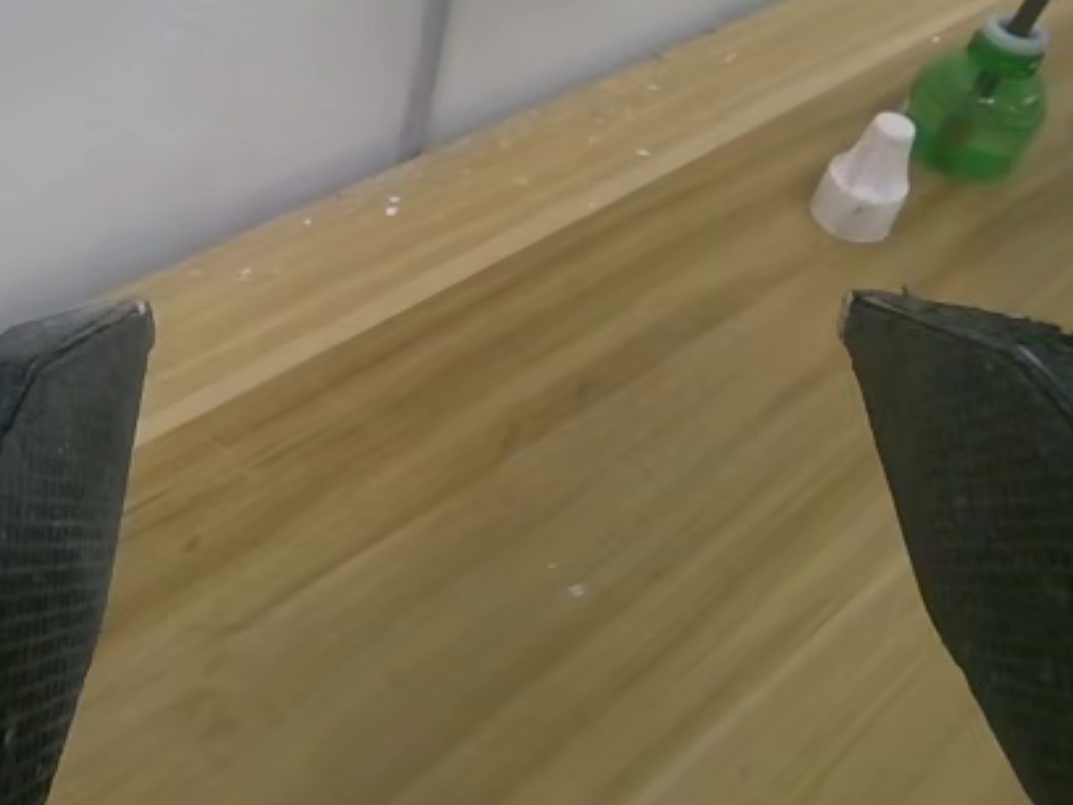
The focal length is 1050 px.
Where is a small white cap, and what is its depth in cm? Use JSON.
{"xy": [861, 190], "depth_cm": 34.0}
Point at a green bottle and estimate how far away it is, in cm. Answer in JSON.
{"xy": [979, 101], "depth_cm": 35.9}
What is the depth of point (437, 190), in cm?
35.1
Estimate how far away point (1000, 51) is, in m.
0.349
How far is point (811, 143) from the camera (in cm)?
38.3
